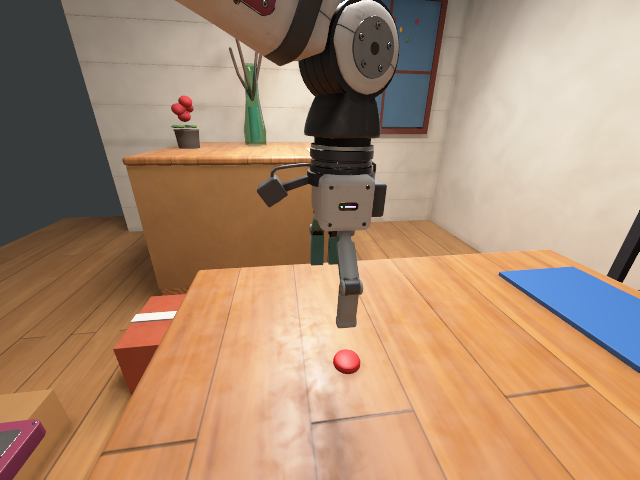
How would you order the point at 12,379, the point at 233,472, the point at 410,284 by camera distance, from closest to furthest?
the point at 233,472 < the point at 410,284 < the point at 12,379

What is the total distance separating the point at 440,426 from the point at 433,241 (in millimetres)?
2980

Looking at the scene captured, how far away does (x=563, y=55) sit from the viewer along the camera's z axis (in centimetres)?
193.1

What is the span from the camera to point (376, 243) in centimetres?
301.8

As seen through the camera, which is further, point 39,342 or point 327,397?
point 39,342

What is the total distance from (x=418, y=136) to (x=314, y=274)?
3192 millimetres

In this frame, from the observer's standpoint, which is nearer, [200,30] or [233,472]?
[233,472]

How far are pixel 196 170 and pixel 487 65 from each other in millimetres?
2888

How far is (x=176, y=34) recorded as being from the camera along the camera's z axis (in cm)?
258.7

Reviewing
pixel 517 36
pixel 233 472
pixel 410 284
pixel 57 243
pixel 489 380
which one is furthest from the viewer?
pixel 57 243

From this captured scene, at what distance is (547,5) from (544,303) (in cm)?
269.4

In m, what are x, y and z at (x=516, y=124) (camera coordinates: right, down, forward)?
(1.707, -1.004, 2.338)

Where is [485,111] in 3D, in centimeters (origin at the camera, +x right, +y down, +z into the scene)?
(164.8, -127.9, 267.9)

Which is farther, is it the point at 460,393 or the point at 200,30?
the point at 200,30

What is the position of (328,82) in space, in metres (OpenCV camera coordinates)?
(0.007, -0.132, 0.225)

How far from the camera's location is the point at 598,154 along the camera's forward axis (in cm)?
174.8

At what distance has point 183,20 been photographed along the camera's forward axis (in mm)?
2554

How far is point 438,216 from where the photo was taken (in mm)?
3570

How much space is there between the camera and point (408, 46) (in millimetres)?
2862

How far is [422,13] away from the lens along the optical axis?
2762 mm

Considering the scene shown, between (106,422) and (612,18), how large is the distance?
3.520 meters

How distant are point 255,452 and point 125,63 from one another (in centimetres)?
352.7

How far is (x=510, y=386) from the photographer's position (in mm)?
400
